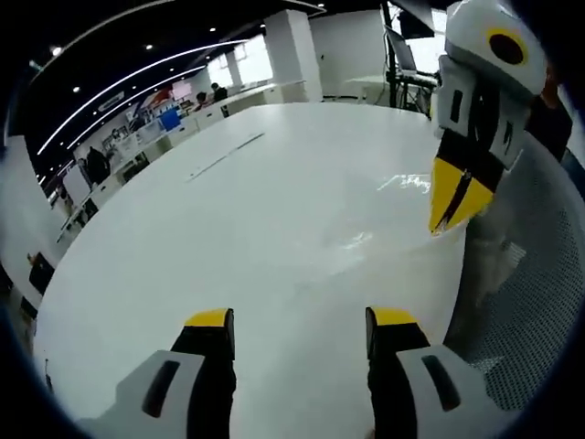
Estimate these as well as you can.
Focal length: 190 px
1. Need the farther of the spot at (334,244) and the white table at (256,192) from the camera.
the white table at (256,192)
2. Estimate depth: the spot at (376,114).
23.3 inches
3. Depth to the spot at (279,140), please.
20.5 inches
